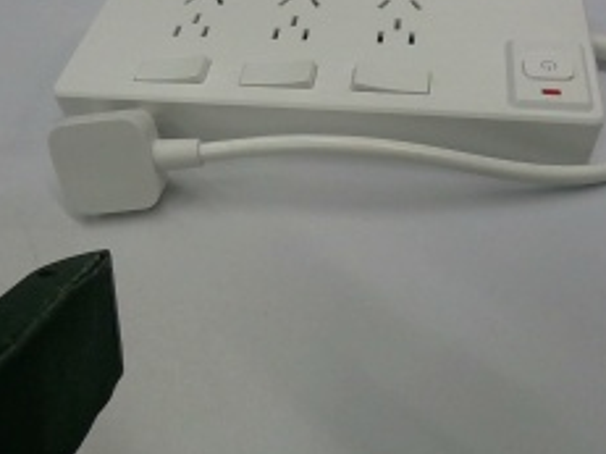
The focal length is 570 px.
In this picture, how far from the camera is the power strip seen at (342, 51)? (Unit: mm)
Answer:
231
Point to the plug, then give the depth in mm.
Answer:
(106, 161), 207 millimeters
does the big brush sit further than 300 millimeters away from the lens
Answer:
Not visible.
